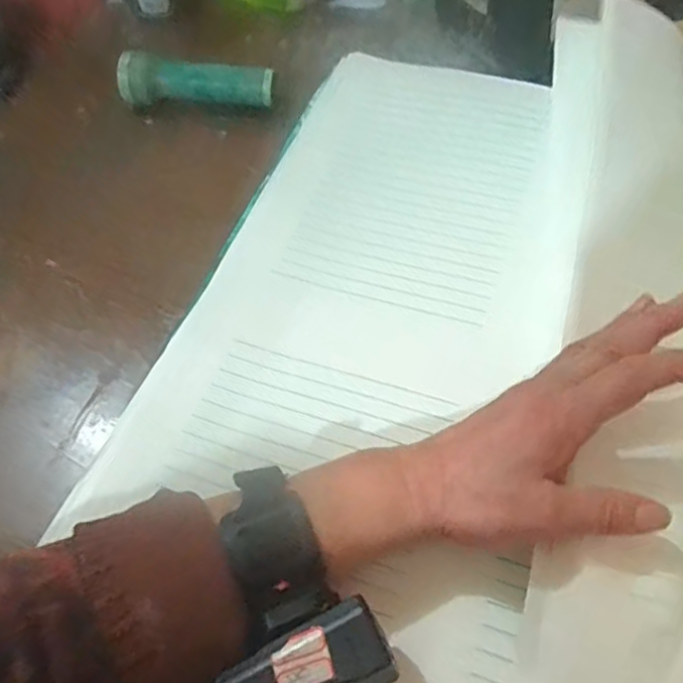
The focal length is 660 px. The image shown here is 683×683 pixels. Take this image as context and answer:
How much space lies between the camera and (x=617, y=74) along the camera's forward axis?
394 millimetres

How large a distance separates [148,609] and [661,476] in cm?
24.0

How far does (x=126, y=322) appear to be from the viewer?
0.500 meters

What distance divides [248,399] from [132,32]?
21.33 inches

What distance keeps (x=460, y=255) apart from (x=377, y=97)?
0.170m

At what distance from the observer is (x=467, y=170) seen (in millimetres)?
478

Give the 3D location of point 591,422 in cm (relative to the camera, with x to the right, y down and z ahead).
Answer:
(10.9, 3.5, 28.8)

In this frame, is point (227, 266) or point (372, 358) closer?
point (372, 358)

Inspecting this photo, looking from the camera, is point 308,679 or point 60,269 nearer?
point 308,679

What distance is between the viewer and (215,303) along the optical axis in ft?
1.355

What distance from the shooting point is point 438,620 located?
0.305 meters

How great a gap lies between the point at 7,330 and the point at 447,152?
36.5 centimetres

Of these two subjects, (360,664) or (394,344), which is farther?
(394,344)

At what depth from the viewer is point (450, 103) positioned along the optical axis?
1.673 feet

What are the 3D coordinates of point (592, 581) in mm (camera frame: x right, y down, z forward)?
(107, 103, 282)

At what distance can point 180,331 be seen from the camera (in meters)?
0.412

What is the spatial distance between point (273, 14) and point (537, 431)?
587 millimetres

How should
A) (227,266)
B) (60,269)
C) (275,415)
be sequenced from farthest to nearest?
(60,269)
(227,266)
(275,415)

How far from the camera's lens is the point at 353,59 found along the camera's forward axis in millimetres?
557

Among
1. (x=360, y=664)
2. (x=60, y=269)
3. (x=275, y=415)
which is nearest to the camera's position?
(x=360, y=664)

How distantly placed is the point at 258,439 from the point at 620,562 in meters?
0.189

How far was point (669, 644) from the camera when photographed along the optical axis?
10.45 inches

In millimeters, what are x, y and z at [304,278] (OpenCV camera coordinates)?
(-23, -40, 420)
